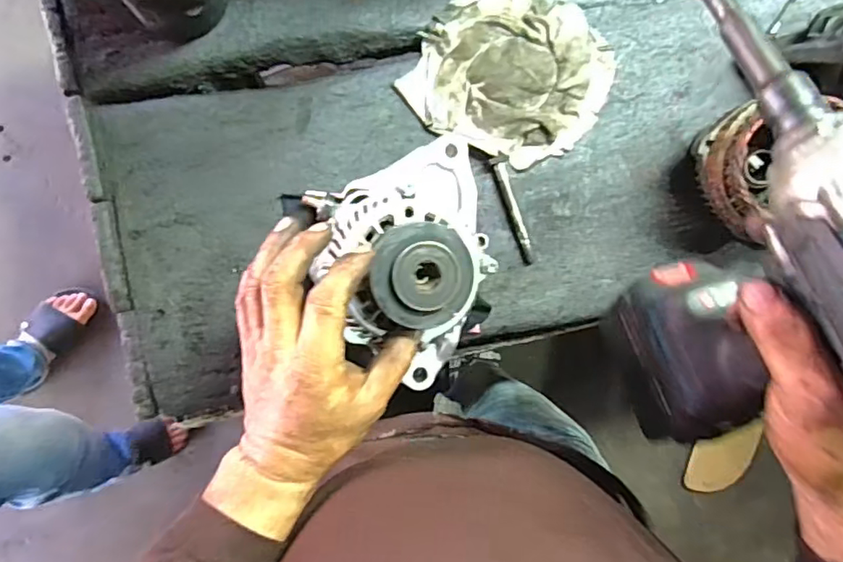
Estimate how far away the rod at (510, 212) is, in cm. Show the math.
Endpoints: (496, 159), (531, 265)
Actual size ≈ 10.3 cm
Size in the image = √((531 - 496)² + (265 - 159)²) = 112 px
Focal length ≈ 570 px
Distance from the camera = focal length · actual size / size in the image = 570 · 10.3 / 112 = 52.4 cm
